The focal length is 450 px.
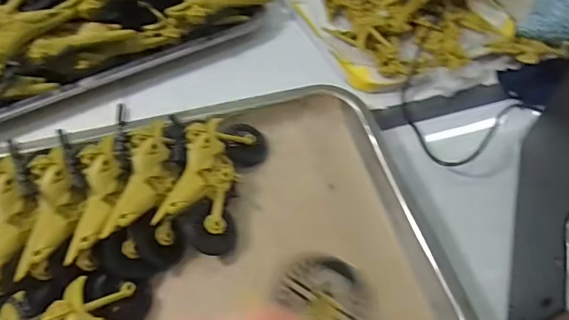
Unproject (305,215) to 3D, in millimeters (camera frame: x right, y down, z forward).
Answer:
(16, 44, 353)

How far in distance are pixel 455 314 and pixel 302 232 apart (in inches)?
4.73

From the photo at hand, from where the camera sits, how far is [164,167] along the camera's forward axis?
33.0 centimetres

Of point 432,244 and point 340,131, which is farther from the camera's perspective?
point 340,131

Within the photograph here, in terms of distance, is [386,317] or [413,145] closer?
[386,317]

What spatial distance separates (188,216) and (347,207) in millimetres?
124

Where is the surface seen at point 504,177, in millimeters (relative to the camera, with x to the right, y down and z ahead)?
(180, 14, 366)

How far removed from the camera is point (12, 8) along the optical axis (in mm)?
391

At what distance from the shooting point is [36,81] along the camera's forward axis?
0.402 metres

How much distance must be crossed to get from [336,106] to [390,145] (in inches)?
2.27

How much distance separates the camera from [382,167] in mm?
365

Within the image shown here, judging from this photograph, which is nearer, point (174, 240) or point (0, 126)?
point (174, 240)

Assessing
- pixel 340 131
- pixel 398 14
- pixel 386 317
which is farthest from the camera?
pixel 398 14

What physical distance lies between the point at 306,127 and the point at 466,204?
0.476ft

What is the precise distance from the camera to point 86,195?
0.315 m

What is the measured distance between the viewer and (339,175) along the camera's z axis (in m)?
0.369

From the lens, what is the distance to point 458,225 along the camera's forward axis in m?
0.349

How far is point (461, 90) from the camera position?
0.431m

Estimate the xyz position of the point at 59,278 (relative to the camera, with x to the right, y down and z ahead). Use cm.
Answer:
(-15.0, 7.9, 29.8)

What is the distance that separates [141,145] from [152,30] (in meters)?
0.162

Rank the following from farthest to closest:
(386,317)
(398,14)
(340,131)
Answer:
(398,14)
(340,131)
(386,317)

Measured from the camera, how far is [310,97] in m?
0.399

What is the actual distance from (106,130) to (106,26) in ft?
0.421
